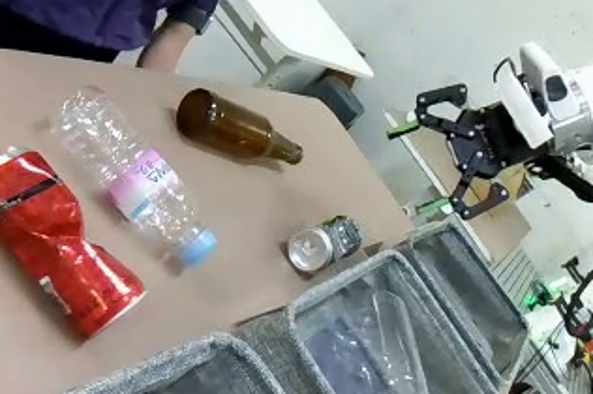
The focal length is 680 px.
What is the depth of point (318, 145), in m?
1.030
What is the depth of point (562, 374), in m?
2.136
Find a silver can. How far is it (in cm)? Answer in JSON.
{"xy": [336, 239], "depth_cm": 74.6}
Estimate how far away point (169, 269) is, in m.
0.546
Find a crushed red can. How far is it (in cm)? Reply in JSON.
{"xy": [27, 205], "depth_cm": 40.0}
